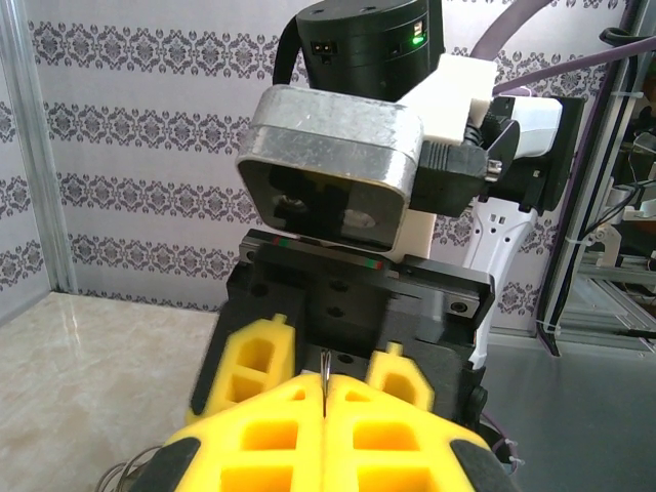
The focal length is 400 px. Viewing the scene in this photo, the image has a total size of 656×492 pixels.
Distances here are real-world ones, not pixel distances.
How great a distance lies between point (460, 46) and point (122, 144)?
631 millimetres

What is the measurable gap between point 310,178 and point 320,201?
14mm

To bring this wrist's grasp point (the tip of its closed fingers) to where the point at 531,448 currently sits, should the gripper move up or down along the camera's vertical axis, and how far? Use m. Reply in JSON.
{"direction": "down", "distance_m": 0.236}

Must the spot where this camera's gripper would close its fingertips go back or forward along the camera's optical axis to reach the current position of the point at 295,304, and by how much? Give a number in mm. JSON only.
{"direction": "forward", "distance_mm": 43}

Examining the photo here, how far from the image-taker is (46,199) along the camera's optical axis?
813 millimetres

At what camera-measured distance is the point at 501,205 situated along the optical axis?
448 millimetres

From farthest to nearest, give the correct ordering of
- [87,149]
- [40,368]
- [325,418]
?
[87,149], [40,368], [325,418]

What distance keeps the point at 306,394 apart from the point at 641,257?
140.3cm

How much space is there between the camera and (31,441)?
503 millimetres

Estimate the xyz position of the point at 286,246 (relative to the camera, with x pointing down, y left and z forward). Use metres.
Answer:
(-0.001, 0.013, 0.150)

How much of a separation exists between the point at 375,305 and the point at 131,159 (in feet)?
2.529

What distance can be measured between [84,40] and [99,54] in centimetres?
3.4

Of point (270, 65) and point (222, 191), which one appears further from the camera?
point (222, 191)

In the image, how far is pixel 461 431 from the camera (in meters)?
0.067

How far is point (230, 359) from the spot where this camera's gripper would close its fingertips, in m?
0.042

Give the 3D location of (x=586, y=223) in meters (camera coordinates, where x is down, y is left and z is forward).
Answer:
(-0.044, -0.462, 0.694)

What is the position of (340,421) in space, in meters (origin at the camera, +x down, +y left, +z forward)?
(0.030, -0.003, 0.070)

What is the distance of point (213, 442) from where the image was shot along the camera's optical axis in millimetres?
64

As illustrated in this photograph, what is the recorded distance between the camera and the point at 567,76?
639mm

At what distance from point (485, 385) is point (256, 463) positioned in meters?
0.681

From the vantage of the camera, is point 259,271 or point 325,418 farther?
point 259,271

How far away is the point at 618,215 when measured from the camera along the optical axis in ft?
2.292

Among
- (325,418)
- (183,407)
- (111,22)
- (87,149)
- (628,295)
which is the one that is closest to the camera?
(325,418)

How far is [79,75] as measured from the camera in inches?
28.73

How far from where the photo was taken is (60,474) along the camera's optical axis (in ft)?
1.523

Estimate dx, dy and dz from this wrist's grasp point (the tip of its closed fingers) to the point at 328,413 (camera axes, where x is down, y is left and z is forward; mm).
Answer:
(-4, -1, -21)
